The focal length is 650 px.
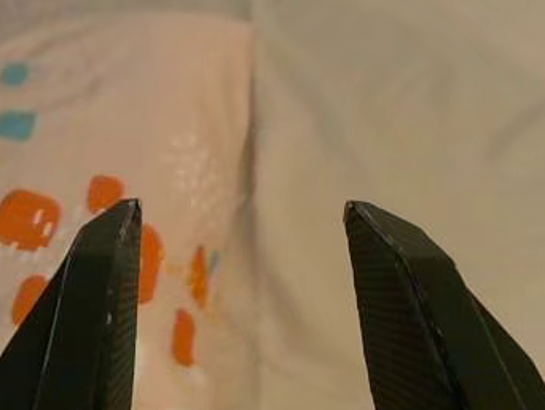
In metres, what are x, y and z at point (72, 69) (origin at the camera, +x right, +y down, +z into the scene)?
(-0.130, -0.088, 0.409)

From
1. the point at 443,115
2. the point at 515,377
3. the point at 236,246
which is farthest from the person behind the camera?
the point at 443,115

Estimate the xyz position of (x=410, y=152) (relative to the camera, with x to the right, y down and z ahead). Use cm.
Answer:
(11.0, -4.3, 54.3)

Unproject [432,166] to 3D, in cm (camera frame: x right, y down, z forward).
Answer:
(12.5, -3.1, 53.5)

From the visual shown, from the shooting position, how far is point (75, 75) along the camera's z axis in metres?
0.405

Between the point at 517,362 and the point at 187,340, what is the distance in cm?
28.9

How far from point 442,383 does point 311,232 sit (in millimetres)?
409

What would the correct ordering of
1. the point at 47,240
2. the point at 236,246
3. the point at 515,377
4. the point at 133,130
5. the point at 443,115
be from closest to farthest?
the point at 515,377
the point at 47,240
the point at 133,130
the point at 236,246
the point at 443,115

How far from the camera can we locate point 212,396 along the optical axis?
0.406 metres

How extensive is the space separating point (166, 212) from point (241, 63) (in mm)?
181

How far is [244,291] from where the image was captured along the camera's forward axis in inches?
18.02

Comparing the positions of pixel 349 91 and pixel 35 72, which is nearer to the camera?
pixel 35 72

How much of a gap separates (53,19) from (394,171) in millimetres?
285

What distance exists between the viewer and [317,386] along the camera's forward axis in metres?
0.422

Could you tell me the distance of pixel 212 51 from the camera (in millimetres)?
481

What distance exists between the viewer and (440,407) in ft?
0.262

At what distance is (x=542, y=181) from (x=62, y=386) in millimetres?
522

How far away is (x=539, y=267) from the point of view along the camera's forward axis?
0.488 meters

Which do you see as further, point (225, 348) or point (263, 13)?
point (263, 13)

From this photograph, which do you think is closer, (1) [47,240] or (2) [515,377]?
(2) [515,377]

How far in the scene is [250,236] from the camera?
480 mm

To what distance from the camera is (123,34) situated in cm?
44.6

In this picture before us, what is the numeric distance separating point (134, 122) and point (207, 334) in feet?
0.443
